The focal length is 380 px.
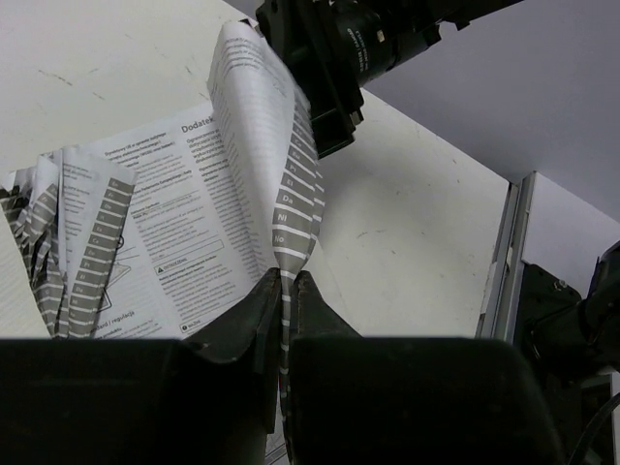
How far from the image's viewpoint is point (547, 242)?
472 mm

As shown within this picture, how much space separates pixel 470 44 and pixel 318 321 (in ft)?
1.685

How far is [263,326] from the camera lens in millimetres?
89

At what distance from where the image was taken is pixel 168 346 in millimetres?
35

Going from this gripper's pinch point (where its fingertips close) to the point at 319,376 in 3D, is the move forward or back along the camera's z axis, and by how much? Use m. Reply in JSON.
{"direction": "back", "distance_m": 0.116}

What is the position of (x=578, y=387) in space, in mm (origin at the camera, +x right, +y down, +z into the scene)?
(261, 143, 356)

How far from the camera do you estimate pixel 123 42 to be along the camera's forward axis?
422 millimetres

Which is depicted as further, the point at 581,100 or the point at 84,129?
the point at 581,100

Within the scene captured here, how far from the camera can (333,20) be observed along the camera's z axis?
223 millimetres

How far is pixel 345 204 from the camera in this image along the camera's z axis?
398mm

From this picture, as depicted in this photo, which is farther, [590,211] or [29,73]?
[590,211]

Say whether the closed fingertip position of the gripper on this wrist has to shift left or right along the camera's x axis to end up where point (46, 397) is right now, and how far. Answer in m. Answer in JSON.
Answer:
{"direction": "left", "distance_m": 0.016}

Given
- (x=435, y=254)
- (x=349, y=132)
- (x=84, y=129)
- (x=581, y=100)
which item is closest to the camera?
(x=349, y=132)

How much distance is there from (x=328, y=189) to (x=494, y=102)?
0.289m

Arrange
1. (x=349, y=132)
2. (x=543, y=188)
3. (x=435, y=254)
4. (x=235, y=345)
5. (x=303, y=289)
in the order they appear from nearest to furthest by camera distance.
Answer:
(x=235, y=345), (x=303, y=289), (x=349, y=132), (x=435, y=254), (x=543, y=188)

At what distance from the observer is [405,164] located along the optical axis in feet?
1.531

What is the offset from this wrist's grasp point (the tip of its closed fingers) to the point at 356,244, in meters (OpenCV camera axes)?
(0.059, -0.008, 0.225)

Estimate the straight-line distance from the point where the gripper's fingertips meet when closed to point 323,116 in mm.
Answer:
133

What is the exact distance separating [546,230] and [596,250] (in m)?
0.078

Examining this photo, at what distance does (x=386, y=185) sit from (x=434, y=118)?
197 millimetres

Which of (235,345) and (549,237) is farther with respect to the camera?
(549,237)

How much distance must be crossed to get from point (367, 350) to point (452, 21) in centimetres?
27.6

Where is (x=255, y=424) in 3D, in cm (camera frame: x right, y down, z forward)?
(-0.9, 3.5, 7.0)

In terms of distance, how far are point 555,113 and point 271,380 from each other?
0.553m

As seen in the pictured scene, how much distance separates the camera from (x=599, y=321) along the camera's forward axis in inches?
11.71

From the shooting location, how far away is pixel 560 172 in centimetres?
53.8

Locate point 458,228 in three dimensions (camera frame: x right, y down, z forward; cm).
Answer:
(18.0, -0.9, 43.7)
